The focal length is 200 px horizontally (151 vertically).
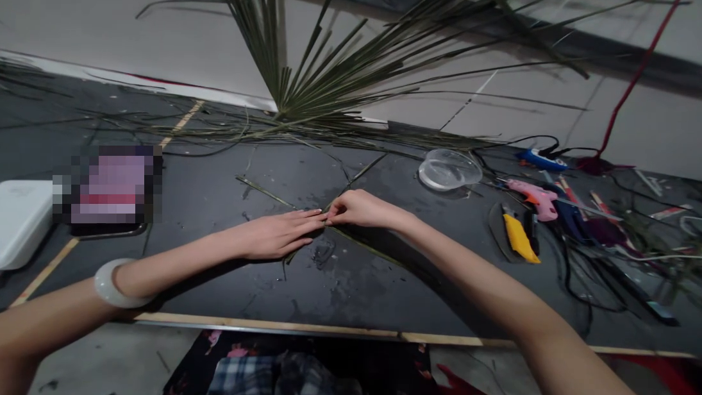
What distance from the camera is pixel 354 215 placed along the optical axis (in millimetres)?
280

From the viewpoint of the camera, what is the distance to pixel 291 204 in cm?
33.1

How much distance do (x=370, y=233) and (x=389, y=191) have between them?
131 millimetres

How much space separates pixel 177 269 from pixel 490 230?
0.518m

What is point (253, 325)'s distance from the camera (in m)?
0.219

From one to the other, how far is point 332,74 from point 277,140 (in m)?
0.192

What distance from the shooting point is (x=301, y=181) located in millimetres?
368

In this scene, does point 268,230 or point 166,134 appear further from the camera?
point 166,134

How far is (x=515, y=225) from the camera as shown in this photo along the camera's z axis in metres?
0.456

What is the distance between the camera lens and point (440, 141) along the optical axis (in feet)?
1.883

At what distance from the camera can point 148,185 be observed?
0.280 metres

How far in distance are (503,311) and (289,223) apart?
26.8 centimetres

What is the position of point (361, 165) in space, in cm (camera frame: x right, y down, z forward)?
(2.0, -8.9, 44.0)

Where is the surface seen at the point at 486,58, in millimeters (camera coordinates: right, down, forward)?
(258, -355, 460)

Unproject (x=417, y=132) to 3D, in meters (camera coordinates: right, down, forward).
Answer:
(0.165, -0.220, 0.569)

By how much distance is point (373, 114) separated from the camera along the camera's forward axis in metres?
0.559

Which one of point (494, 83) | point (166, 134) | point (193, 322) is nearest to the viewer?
point (193, 322)

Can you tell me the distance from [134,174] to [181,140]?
0.132 m

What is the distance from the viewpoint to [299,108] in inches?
17.13

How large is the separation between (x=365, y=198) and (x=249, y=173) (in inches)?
8.62

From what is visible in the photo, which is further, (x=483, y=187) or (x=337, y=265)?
(x=483, y=187)

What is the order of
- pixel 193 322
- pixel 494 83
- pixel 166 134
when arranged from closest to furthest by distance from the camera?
pixel 193 322 → pixel 166 134 → pixel 494 83
